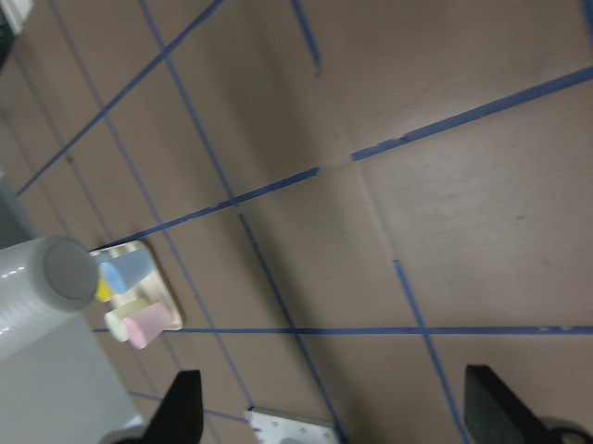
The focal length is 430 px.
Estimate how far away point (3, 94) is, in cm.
104.8
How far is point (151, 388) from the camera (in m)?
1.263
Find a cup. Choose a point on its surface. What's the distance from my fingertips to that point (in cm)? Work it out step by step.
Where the fingertips would meet: at (330, 376), depth ≈ 16.0 cm
Cup: at (145, 324), depth ≈ 91.4 cm
Ahead = object depth − fingertip depth = 91.4 − 16.0 = 75.4 cm
Right of the fingertips ≈ -33.7 cm
Down from the fingertips ≈ 15.9 cm
Total distance = √(ahead² + right² + down²) = √(75.4² + (-33.7)² + 15.9²) = 84.1 cm
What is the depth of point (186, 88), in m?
0.630
